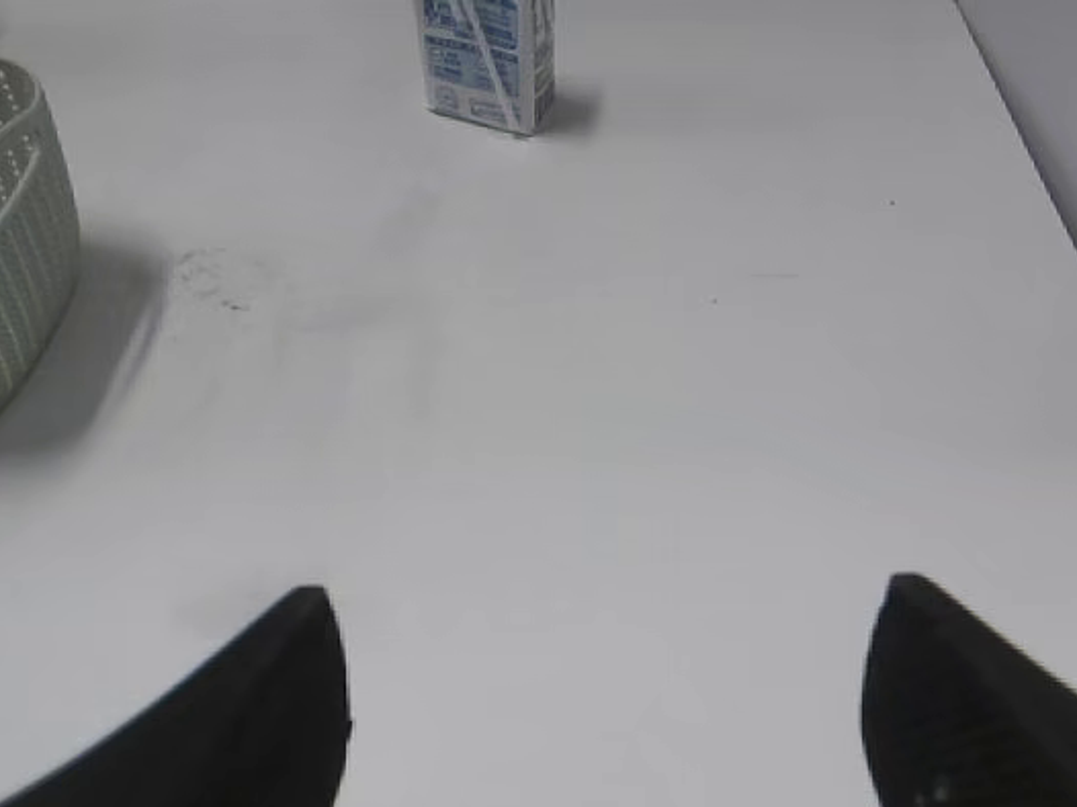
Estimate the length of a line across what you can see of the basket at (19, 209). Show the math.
Real span: about 13.5 cm
Edges: (21, 68), (21, 384)
Apparent span = 384 - 68 = 316 px
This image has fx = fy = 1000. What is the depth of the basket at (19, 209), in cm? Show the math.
Depth = focal length * real span / apparent span = 1000 * 13.5 / 316 = 42.7 cm
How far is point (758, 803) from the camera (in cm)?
32.6
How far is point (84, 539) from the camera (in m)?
0.38
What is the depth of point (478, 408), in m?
0.43
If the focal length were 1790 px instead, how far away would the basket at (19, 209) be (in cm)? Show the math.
Depth = focal length * real span / apparent span = 1790 * 13.5 / 316 = 76.5 cm
